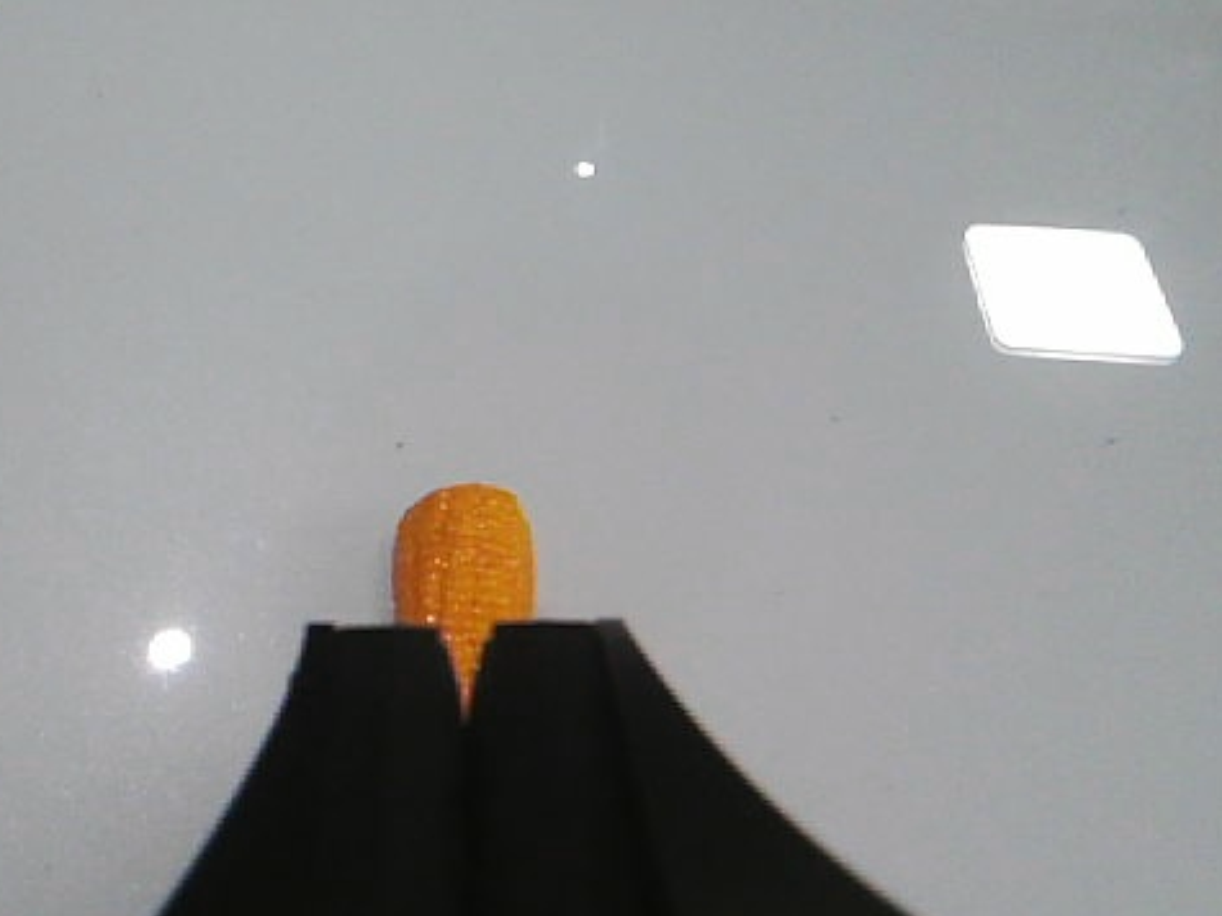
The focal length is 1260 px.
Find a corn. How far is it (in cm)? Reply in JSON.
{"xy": [464, 559], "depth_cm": 37.5}
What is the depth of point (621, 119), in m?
0.612
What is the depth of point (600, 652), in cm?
11.2
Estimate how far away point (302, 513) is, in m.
0.443
